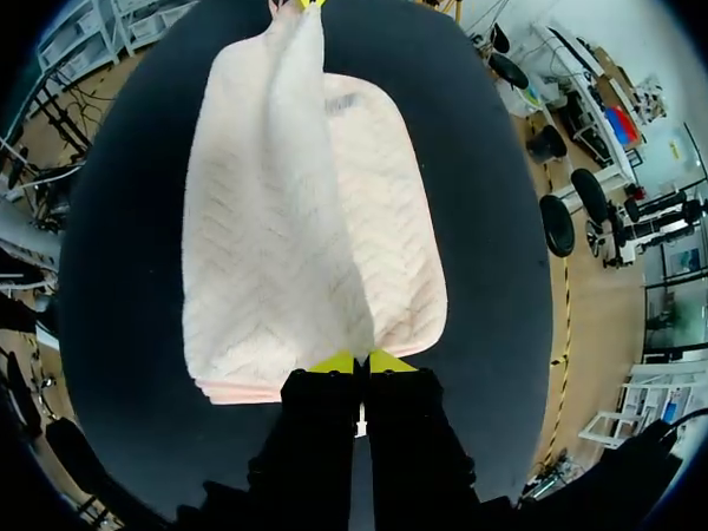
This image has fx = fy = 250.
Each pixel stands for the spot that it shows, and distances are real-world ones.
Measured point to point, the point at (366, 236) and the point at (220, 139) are 17.9 cm apart.
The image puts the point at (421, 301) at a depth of 21.9 cm.
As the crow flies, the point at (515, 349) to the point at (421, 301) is 14.9 cm.
